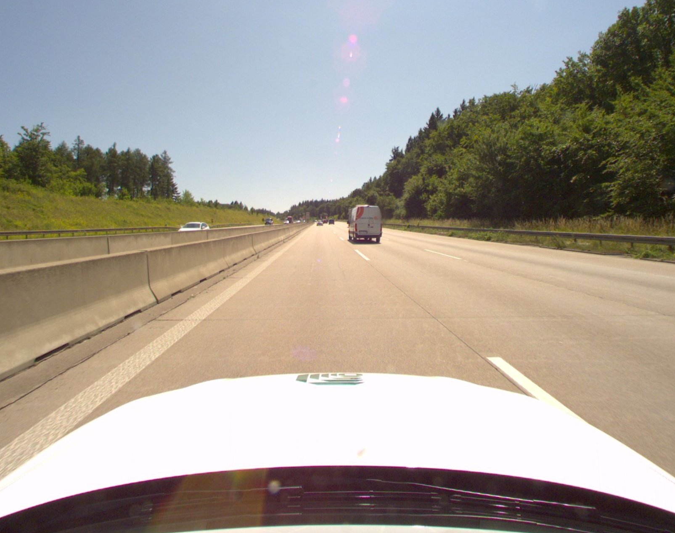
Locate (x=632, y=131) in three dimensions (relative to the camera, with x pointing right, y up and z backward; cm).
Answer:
(1834, 835, -2531)

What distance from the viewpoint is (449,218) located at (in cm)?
5542

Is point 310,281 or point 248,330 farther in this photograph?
point 310,281

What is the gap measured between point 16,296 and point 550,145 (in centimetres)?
3463

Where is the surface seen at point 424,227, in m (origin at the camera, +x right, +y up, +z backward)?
(11.20, 5.15, -52.91)

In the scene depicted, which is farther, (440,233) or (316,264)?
(440,233)

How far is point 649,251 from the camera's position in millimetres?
16389

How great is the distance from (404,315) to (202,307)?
376 cm

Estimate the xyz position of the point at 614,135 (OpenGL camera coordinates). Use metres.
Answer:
(17.98, 8.47, -26.36)

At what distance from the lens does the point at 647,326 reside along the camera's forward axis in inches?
245

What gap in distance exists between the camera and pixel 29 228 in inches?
1485

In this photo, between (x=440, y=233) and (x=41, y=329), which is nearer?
(x=41, y=329)

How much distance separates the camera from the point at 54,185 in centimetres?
6136

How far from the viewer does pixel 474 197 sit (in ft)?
140

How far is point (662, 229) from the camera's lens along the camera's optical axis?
62.9 ft

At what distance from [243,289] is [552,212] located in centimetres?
2781

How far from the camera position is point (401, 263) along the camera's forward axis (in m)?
15.4

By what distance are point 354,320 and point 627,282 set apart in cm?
806

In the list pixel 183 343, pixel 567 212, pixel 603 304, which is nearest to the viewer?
pixel 183 343

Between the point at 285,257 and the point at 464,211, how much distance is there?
123 feet

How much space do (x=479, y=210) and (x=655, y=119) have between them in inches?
797

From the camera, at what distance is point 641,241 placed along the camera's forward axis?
1765cm

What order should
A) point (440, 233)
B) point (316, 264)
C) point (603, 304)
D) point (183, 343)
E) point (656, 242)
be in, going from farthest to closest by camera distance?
point (440, 233)
point (656, 242)
point (316, 264)
point (603, 304)
point (183, 343)
